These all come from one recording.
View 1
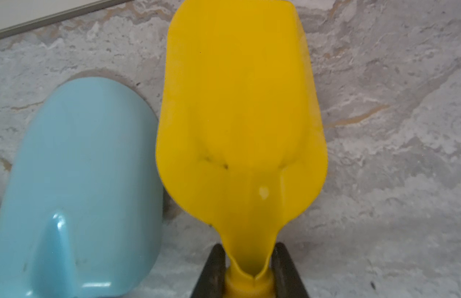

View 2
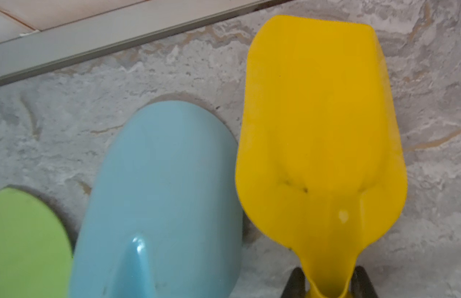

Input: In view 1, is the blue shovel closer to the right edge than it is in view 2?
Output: No
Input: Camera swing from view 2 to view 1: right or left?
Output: Right
